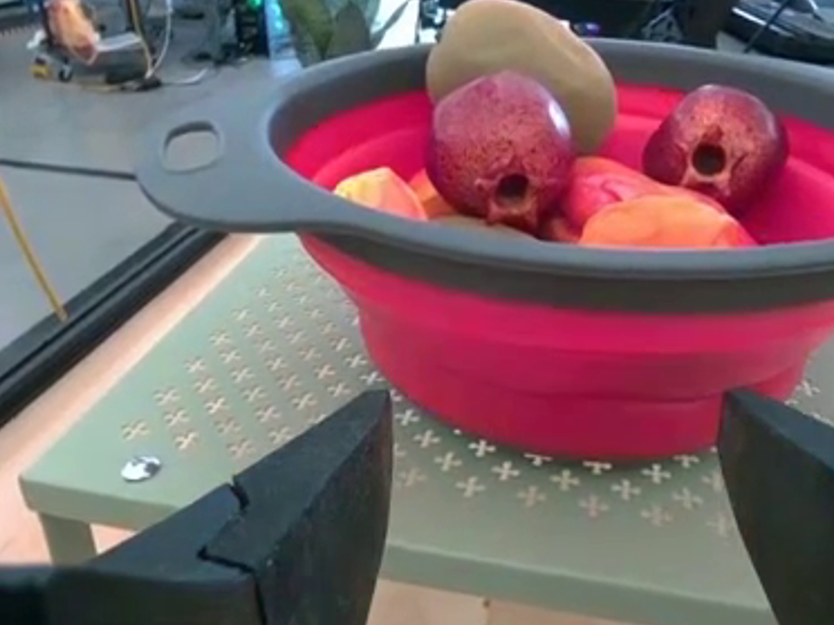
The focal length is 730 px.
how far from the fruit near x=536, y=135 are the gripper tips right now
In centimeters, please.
About 11.8 cm.
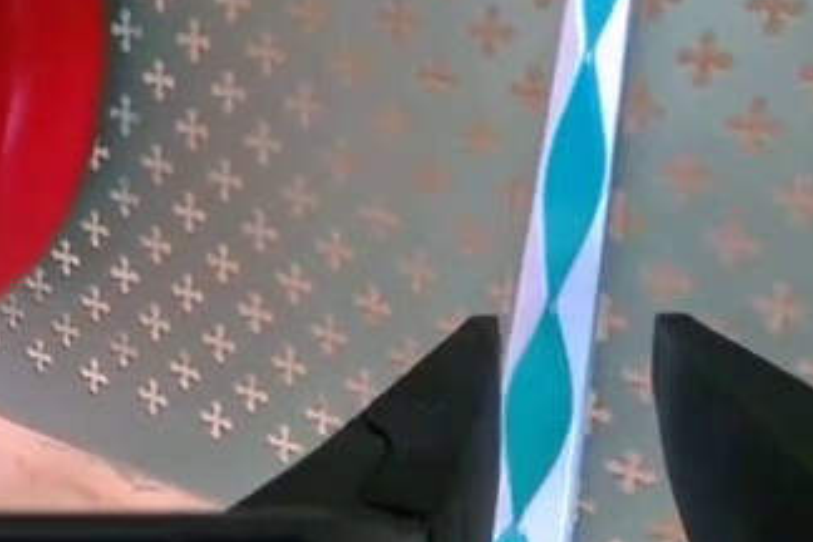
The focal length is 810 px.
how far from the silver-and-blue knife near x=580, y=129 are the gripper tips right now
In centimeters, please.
About 3.0 cm.
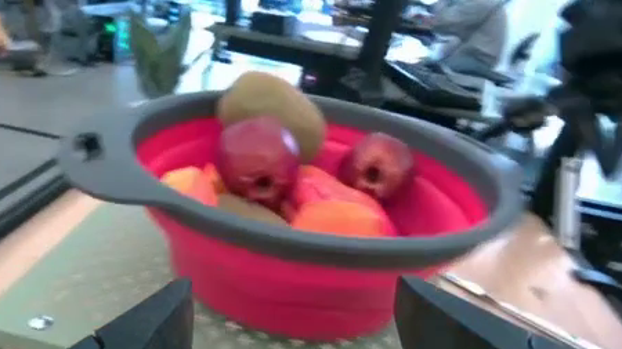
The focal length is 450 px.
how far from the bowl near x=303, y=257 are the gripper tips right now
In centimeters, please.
About 4.8 cm.
